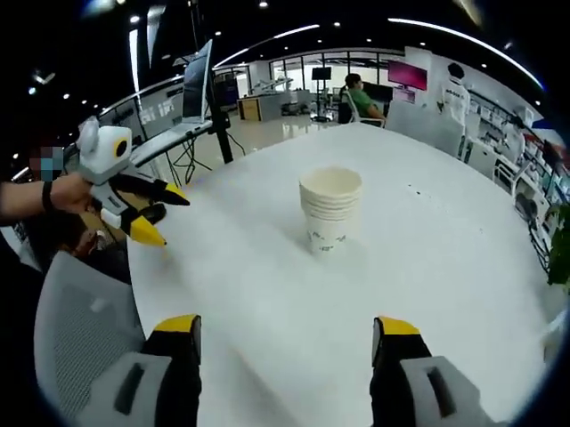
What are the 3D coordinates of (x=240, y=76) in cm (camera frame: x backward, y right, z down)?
(-418.1, -134.6, -451.6)

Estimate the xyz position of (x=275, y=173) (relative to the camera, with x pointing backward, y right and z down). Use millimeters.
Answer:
(-476, -26, -140)

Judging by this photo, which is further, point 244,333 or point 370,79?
point 370,79

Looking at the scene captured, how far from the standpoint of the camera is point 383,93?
9.884ft

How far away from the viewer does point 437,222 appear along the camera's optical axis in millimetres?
296

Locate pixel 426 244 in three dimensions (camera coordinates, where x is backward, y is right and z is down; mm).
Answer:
(-262, 249, 31)

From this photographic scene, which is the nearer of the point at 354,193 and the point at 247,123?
the point at 354,193

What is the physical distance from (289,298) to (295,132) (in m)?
3.449

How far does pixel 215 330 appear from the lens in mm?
198

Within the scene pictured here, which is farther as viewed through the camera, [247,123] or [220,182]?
[247,123]

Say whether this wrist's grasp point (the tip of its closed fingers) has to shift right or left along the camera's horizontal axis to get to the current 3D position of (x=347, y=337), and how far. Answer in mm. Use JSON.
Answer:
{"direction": "right", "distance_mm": 61}

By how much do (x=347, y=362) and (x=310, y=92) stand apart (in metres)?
5.535

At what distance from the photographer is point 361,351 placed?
0.541 ft

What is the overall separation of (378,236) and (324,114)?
473.9 cm

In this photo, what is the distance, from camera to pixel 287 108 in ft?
13.698

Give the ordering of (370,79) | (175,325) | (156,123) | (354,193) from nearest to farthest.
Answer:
(175,325) < (354,193) < (370,79) < (156,123)

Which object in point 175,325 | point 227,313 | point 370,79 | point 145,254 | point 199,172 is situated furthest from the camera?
point 370,79

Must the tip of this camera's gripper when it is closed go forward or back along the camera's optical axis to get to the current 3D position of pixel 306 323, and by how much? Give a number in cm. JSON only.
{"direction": "forward", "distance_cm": 7.3}

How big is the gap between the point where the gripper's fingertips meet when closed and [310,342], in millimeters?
96

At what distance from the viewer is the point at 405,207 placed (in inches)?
13.23

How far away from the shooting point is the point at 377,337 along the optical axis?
0.081 m

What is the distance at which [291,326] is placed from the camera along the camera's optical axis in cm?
20.0

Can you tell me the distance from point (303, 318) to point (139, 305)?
263 mm

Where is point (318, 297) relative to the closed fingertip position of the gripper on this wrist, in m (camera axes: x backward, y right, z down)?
(-0.097, 0.031, 0.036)

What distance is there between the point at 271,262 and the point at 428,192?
1.407ft

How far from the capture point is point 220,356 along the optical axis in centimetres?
17.3

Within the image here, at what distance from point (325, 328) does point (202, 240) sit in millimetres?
251
